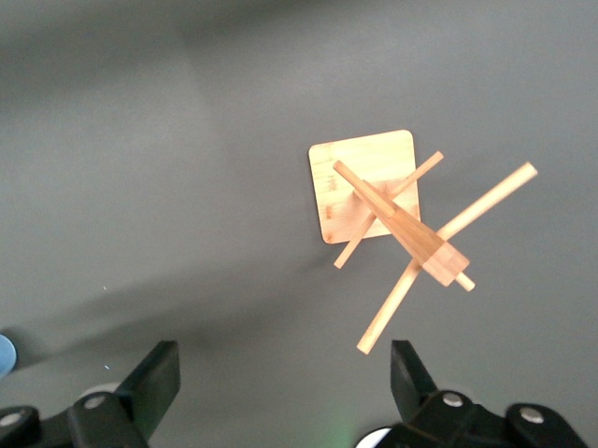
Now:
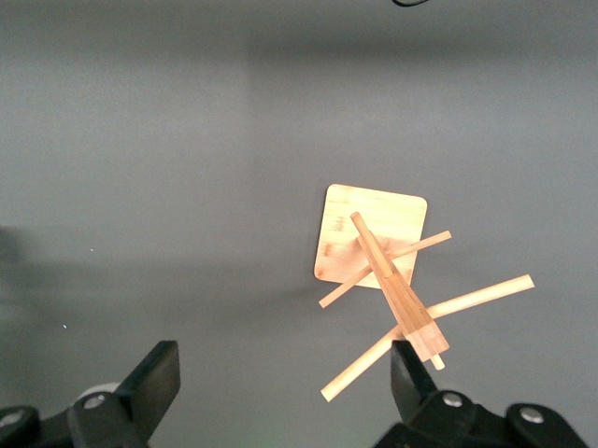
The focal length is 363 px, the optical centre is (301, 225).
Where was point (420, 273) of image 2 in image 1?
[428, 204]
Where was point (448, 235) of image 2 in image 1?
[440, 156]
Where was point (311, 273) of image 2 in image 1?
[321, 241]
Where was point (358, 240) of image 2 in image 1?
[355, 192]
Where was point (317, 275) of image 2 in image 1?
[327, 240]
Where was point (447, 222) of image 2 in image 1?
[437, 146]
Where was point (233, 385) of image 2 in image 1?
[282, 371]
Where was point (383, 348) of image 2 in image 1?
[405, 286]
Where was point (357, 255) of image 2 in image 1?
[359, 207]
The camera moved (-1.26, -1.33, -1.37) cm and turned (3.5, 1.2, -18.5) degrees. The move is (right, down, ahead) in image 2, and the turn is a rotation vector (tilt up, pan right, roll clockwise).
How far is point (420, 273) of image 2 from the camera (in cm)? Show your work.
Same point in image 1: (428, 204)
Lens distortion: small
With the camera's turn undone = (428, 204) rotated by (-3.5, -1.2, 18.5) degrees = (416, 266)
Shift in y = 266 − 273 = -7 px, too small to triangulate
Depth by eye ≈ 61.1 cm
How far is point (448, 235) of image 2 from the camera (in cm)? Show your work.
Same point in image 1: (440, 156)
Lens distortion: small
With the camera's turn undone = (440, 156) rotated by (-3.5, -1.2, 18.5) degrees = (442, 224)
Shift in y = 224 − 235 = -11 px
Pixels from centre = 224 − 225 = -1 px
Depth = (focal length × move down − pixels from centre × move ahead) / shift = (363 × (-1.33) − (-1) × (-1.37)) / (-11) = (-482.79 − 1.37) / (-11) = -484.16 / (-11) = 44.0 cm
